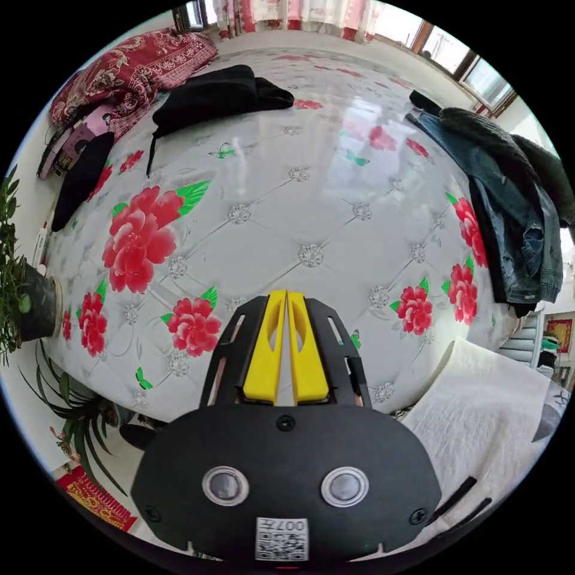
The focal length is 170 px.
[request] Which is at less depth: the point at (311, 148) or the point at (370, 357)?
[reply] The point at (370, 357) is in front.
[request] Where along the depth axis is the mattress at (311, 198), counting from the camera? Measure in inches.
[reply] Its depth is about 9.0 in.
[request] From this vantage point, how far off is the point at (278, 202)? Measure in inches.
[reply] The camera is 8.8 in from the point at (278, 202).
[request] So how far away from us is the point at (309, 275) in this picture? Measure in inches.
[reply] Roughly 8.4 in from the viewpoint.
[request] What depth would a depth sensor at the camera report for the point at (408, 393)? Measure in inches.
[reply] I'd say 7.8 in.
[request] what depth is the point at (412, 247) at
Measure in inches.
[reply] It's about 8.9 in away.
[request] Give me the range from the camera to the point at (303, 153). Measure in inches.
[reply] 9.4 in, roughly.
